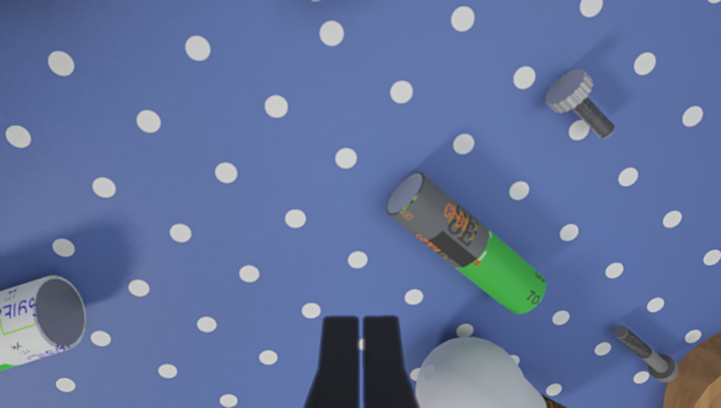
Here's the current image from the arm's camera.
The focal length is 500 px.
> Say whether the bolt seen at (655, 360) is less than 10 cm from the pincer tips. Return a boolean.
false
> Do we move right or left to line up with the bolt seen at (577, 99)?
right
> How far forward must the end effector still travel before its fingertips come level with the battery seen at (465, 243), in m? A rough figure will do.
0.06 m
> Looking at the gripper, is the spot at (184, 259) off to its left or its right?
left
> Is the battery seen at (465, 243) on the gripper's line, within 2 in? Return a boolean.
true
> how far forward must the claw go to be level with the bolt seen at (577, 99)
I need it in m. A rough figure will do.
0.07 m
